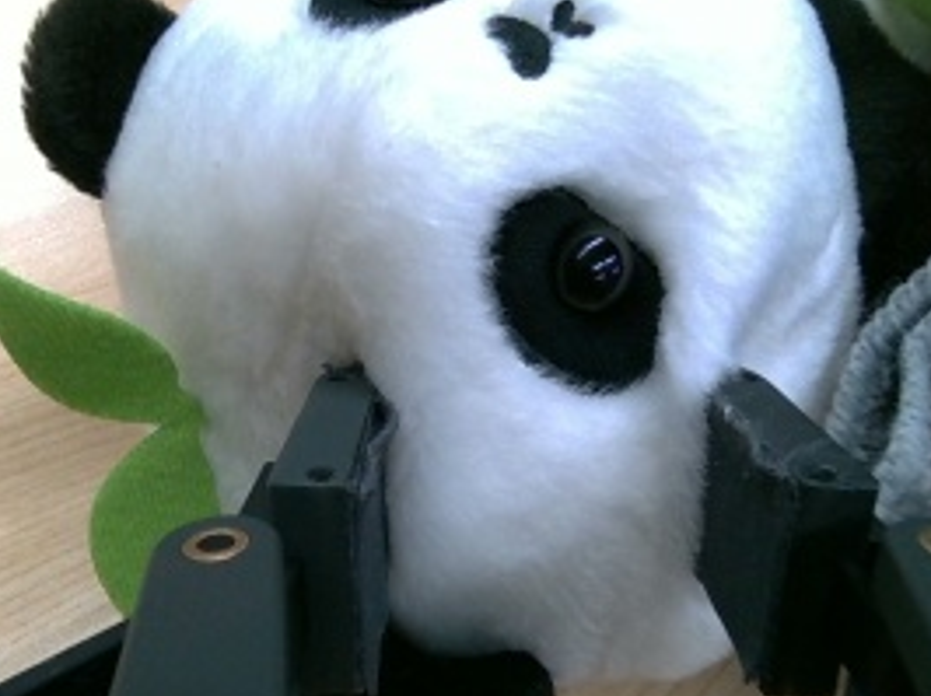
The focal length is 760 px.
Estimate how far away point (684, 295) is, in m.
0.087
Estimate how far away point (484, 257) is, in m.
0.084
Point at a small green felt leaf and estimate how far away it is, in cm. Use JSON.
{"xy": [99, 365], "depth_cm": 12.1}
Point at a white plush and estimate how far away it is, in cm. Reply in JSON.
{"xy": [330, 152], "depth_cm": 10.0}
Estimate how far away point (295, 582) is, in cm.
7.3
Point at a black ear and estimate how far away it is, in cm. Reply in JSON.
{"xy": [99, 29], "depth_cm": 10.2}
